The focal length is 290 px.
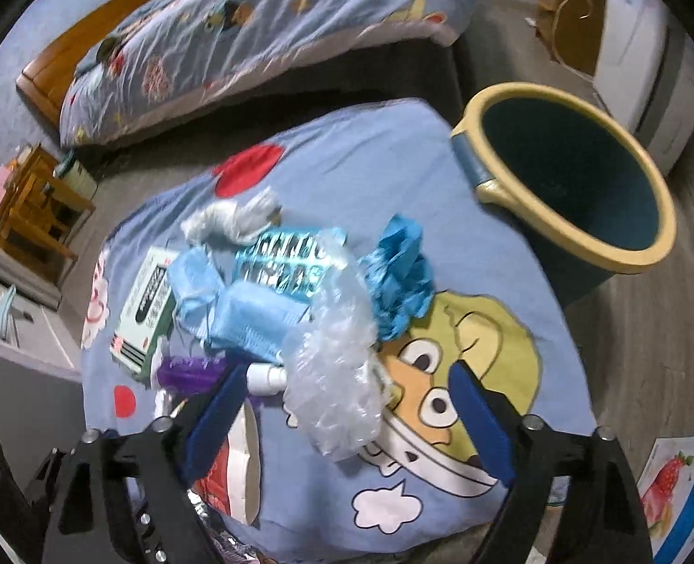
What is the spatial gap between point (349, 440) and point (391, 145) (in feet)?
0.85

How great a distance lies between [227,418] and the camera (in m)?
0.09

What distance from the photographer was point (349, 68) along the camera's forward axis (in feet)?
1.38

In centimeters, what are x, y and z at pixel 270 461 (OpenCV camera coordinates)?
(-5.5, 12.9, 17.2)

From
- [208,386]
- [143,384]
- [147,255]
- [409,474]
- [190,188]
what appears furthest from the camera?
[190,188]

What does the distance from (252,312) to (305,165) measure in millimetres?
168

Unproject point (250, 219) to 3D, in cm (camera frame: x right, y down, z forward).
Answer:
(-8.5, -5.5, 23.9)

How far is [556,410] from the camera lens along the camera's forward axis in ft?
0.46

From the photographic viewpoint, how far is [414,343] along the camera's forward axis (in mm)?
187

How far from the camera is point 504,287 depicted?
18.3 cm

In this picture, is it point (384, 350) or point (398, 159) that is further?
point (398, 159)

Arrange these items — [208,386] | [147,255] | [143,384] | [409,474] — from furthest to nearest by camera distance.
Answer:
1. [147,255]
2. [143,384]
3. [208,386]
4. [409,474]

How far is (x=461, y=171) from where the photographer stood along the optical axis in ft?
0.76

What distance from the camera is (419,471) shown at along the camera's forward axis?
0.485ft

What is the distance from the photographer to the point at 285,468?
0.550 feet

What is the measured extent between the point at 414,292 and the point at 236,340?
128 mm

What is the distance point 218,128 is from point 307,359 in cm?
96.6

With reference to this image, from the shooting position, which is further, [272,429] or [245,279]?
[245,279]

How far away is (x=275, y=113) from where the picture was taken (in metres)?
0.75

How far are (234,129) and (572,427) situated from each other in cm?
100.9

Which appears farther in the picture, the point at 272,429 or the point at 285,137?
the point at 285,137

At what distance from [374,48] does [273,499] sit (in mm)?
601

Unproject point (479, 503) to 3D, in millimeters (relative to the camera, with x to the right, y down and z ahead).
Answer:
(86, 141, 127)
